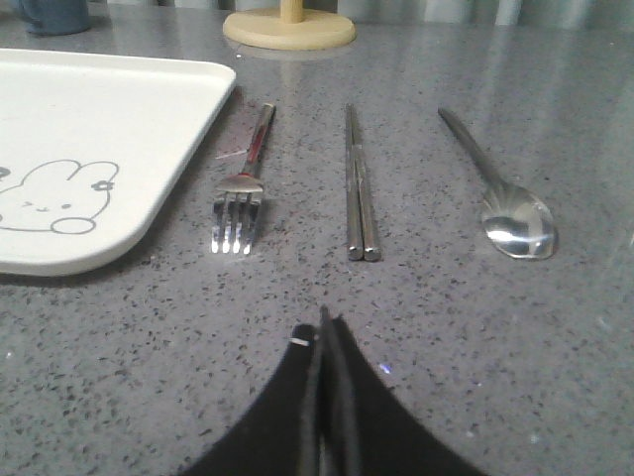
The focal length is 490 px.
(1) Is it the case that pixel <335, 274> is closer to the camera than the chopsticks at <359, 188>?
Solution: yes
(2) Is it the case that the fork at <244, 188> is closer to the camera than pixel <597, 157>?
Solution: yes
(3) Is it the case that the spoon at <505, 194> is closer to the camera than pixel <533, 404>?
Solution: no
(4) Is it the case that pixel <17, 204> is closer to the camera than pixel <563, 303>?
Solution: no
(5) Is it the case that pixel <396, 274> is closer to the camera than pixel <401, 114>?
Solution: yes
(6) dist the spoon at <505, 194> to the fork at <244, 188>? I need it in mm. No need to be exact.
Solution: ~144 millimeters
